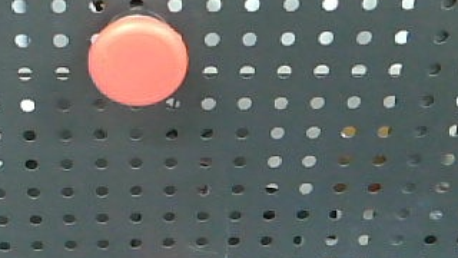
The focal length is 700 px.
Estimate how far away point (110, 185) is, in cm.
32.6
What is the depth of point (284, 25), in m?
0.290
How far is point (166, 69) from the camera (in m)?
0.273
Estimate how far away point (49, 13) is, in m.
0.289
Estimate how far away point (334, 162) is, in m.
0.322
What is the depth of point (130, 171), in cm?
32.2
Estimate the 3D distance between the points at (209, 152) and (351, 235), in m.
0.088
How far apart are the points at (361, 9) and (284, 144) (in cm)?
7.0
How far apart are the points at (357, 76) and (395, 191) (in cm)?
6.8
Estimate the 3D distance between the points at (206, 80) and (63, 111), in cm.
6.4
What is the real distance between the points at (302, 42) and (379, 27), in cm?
3.3
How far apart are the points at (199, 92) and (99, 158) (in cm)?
5.6
